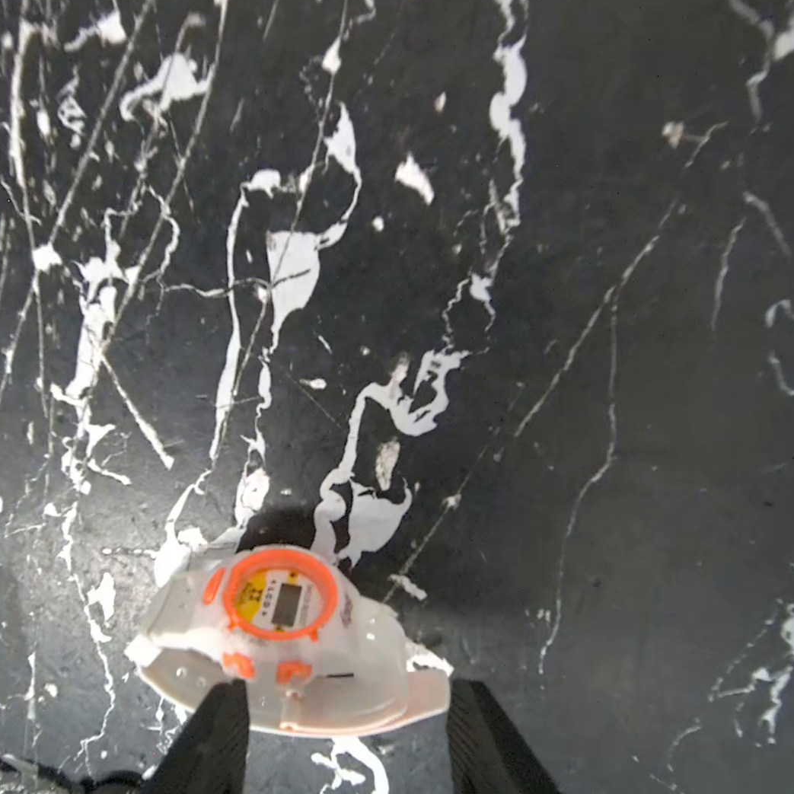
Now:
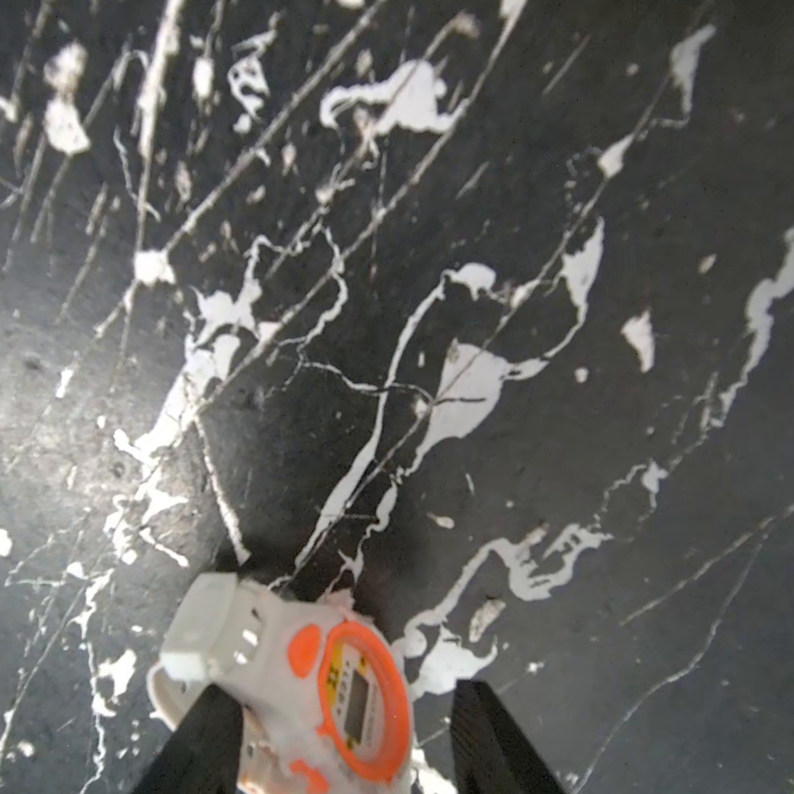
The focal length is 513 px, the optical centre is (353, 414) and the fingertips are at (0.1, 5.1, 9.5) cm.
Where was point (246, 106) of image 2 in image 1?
[74, 129]
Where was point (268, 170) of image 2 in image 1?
[99, 163]
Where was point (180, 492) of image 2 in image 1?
[108, 421]
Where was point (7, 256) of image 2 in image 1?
out of view
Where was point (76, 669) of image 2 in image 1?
[71, 602]
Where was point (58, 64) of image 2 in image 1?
out of view
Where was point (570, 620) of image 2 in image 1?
[466, 444]
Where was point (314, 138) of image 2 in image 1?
[122, 131]
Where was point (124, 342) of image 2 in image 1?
[40, 317]
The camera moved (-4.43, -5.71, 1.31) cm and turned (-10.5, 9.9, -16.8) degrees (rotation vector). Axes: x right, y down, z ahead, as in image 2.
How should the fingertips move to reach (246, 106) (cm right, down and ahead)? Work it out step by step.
In image 1: (74, 129)
Lens distortion: small
Without the rotation = (74, 129) rotated by (10.5, -9.9, 16.8) degrees = (31, -163)
Parallax in y = -163 - 106 = -269 px
Pixels from centre = -163 - 414 = -577 px
Depth = (focal length × move down - pixels from centre × move ahead) / parallax = (513 × (-5.71) - (-577) × 1.31) / (-269) = (-2929.23 - (-755.87)) / (-269) = -2173.36 / (-269) = 8.1 cm
Right of the camera ≈ -1.7 cm
Down from the camera ≈ -4.5 cm
From the fingertips = (right, down, depth) - fingertips = (-1.7, -4.5, 8.1) - (0.1, 5.1, 9.5) = (-1.8, -9.6, -1.4) cm
Between the fingers? no
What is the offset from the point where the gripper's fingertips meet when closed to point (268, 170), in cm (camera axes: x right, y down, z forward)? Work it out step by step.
In image 1: (99, 163)
Lens distortion: small
Without the rotation = (99, 163) rotated by (10.5, -9.9, 16.8) degrees = (56, -100)
Parallax in y = -100 - 170 = -270 px
Pixels from centre = -100 - 414 = -514 px
Depth = (focal length × move down - pixels from centre × move ahead) / parallax = (513 × (-5.71) - (-514) × 1.31) / (-270) = (-2929.23 - (-673.34)) / (-270) = -2255.89 / (-270) = 8.4 cm
Right of the camera ≈ -1.4 cm
Down from the camera ≈ -3.7 cm
From the fingertips = (right, down, depth) - fingertips = (-1.4, -3.7, 8.4) - (0.1, 5.1, 9.5) = (-1.5, -8.8, -1.1) cm
Between the fingers? no
